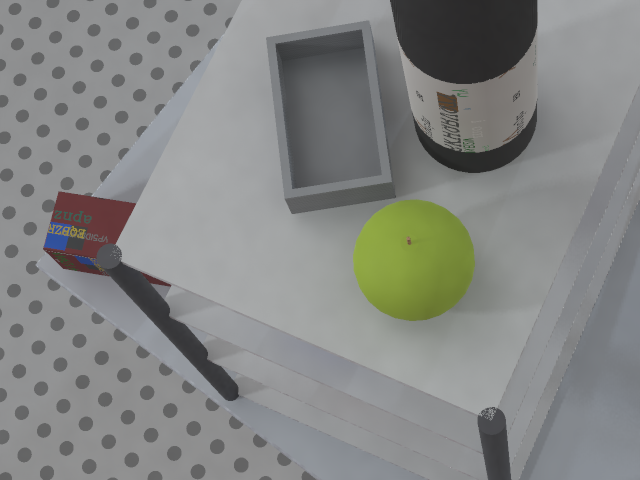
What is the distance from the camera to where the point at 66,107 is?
2.56 meters

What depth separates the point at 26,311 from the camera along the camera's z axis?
8.048ft

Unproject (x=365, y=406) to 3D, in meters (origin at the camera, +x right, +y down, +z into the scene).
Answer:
(0.040, 0.147, 1.328)

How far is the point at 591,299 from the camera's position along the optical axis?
1.48 m

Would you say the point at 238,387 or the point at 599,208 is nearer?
the point at 599,208

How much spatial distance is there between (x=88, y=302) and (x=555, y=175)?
0.66m

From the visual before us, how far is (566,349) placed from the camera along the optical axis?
57.95 inches

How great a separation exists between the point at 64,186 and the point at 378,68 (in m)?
1.49

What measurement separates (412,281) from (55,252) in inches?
25.00

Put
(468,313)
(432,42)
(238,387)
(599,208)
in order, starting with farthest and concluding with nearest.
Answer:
1. (238,387)
2. (599,208)
3. (468,313)
4. (432,42)

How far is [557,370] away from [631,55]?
47.1cm

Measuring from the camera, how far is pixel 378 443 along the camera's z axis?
1.47 metres

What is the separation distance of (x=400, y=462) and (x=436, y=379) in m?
0.46

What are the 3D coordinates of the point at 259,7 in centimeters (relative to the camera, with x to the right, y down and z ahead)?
(-4.5, -17.4, 112.6)

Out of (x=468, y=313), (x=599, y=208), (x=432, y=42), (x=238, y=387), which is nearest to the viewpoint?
(x=432, y=42)

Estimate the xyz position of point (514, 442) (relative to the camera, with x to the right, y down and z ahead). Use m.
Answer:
(0.169, 0.175, 1.300)

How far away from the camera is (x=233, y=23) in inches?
44.28

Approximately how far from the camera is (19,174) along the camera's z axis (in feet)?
8.30

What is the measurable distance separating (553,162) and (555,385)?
17.93 inches

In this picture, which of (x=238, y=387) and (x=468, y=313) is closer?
(x=468, y=313)

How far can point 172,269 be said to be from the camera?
3.512ft

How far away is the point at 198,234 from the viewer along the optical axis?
42.37 inches
